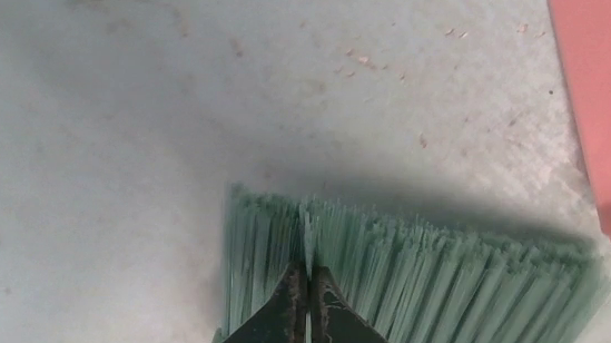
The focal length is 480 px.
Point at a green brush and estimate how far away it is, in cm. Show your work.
Location: (473, 296)
Edge pixels: (225, 262), (598, 305)
Size in the image = sqrt((598 - 225)^2 + (305 - 262)^2) = 375 px
Actual size ≈ 13.2 cm
Distance from the camera = focal length * actual size / size in the image = 480 * 13.2 / 375 = 16.9 cm
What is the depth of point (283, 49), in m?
0.140
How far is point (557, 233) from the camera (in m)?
0.149
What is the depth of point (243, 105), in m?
0.152
